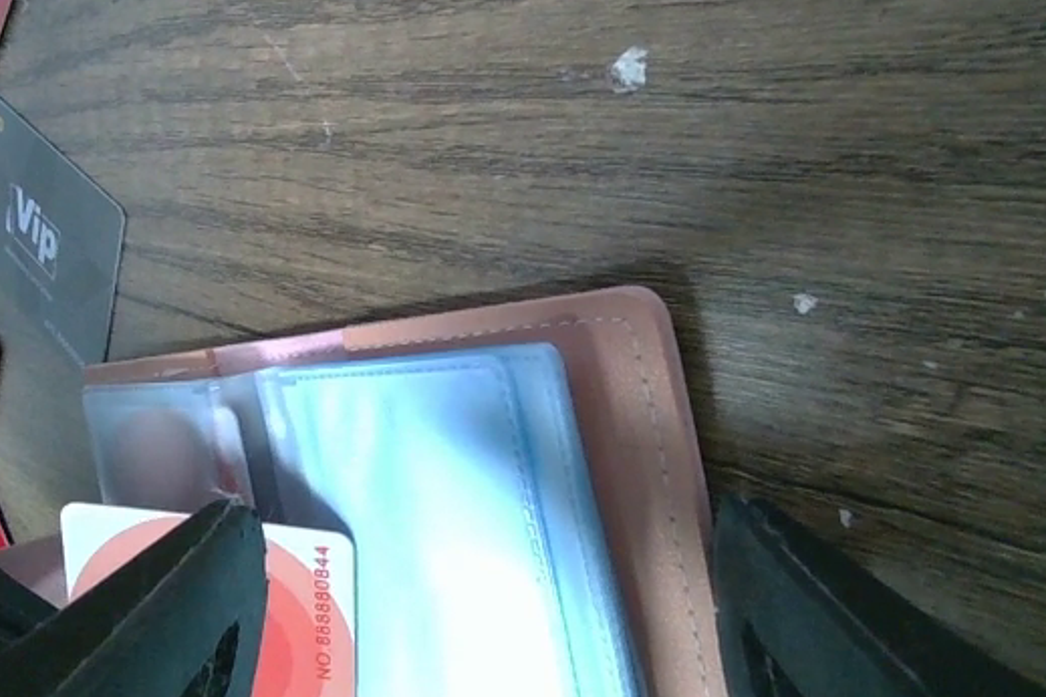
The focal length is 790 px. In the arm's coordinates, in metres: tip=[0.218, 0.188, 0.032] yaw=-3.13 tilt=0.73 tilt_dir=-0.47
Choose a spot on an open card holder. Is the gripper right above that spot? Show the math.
Open card holder: pixel (631, 365)
Where the gripper would land: (544, 514)
Gap right in the image ≈ 0.010 m
Gap up in the image ≈ 0.021 m
Image right, in the arm's axes = (cos(yaw), sin(yaw)) = (cos(-3.13), sin(-3.13)) = (-1.000, -0.012)
Image up, in the arm's axes = (-sin(yaw), cos(yaw)) = (0.012, -1.000)
Move = gap right · image right + gap up · image up = 0.010 · (-1.000, -0.012) + 0.021 · (0.012, -1.000) = (-0.010, -0.021) m
Goal = tip + move = (0.218, 0.188) + (-0.010, -0.021) = (0.208, 0.167) m
Distance to move = √((-0.010)² + (-0.021)²) = 0.023 m
Lined up (within 0.02 m)? 0.023 ≥ 0.02, so no
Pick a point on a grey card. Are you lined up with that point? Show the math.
Grey card: pixel (47, 234)
Where the gripper would land: (544, 514)
Gap right in the image ≈ -0.163 m
Gap up in the image ≈ 0.028 m
Image right, in the arm's axes = (cos(yaw), sin(yaw)) = (cos(-3.13), sin(-3.13)) = (-1.000, -0.012)
Image up, in the arm's axes = (-sin(yaw), cos(yaw)) = (0.012, -1.000)
Move = gap right · image right + gap up · image up = -0.163 · (-1.000, -0.012) + 0.028 · (0.012, -1.000) = (0.163, -0.026) m
Goal = tip + move = (0.218, 0.188) + (0.163, -0.026) = (0.381, 0.162) m
Distance to move = √(0.163² + (-0.026)²) = 0.165 m
Lined up (within 0.02 m)? 0.165 ≥ 0.02, so no
